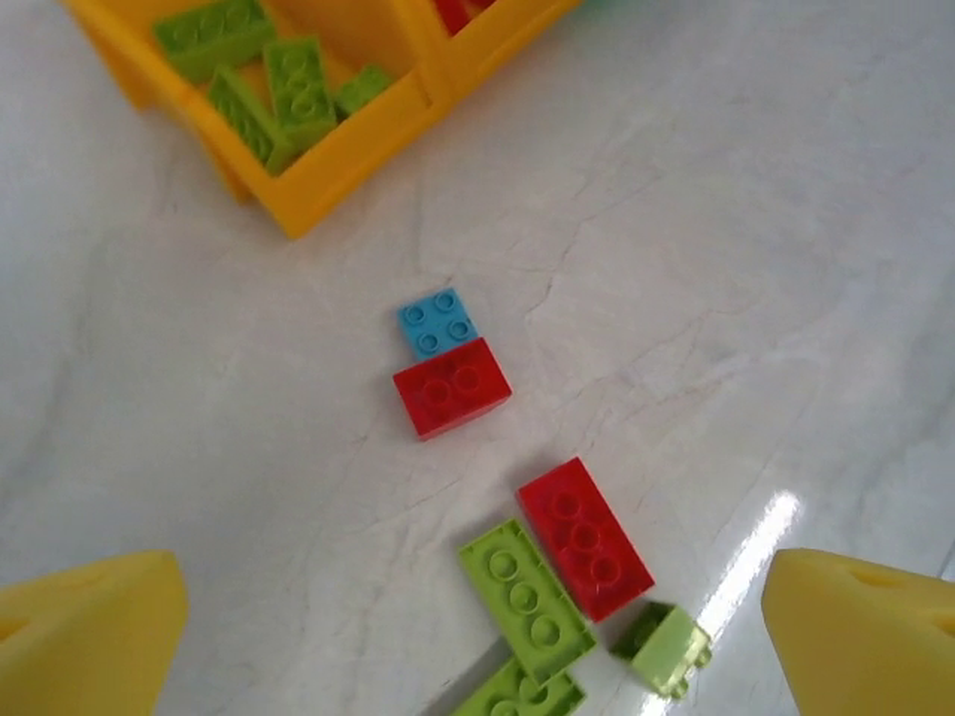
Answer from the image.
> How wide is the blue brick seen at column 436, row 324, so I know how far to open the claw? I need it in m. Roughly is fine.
Maybe 0.03 metres.
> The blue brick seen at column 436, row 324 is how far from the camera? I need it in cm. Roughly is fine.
Approximately 29 centimetres.
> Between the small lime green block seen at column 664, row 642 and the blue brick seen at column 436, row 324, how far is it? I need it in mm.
The distance is about 170 millimetres.
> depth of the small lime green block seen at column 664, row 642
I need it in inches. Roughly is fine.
Looks like 9 inches.
